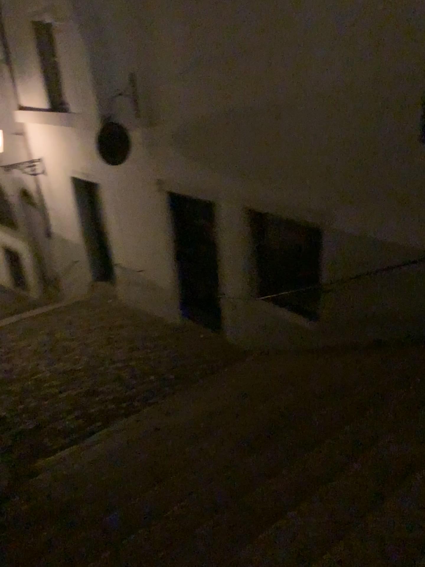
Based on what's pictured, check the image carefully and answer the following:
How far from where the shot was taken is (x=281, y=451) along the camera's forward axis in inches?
116

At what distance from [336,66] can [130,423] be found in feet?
13.1

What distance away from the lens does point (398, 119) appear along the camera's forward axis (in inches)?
153

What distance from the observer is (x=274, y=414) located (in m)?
3.71

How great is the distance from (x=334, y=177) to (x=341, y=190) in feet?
0.47

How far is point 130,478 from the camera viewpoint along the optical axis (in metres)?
3.44

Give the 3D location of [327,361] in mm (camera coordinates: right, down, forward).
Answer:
(1174, 846, 4777)

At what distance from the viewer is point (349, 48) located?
158 inches

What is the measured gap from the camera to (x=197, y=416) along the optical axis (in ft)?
14.3

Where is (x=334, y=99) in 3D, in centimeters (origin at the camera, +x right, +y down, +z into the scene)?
(111, -161, 428)

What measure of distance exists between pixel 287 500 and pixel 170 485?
100 centimetres

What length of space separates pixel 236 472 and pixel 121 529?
0.74 meters

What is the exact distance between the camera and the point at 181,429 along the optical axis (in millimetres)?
4172

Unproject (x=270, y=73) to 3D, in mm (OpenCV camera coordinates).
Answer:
(596, -2079, 4812)

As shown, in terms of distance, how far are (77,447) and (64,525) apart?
1760 millimetres

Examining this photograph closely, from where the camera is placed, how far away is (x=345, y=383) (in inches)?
152

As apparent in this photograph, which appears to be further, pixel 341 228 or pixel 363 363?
pixel 341 228

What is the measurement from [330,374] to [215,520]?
7.24ft

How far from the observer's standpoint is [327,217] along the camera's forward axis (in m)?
4.83
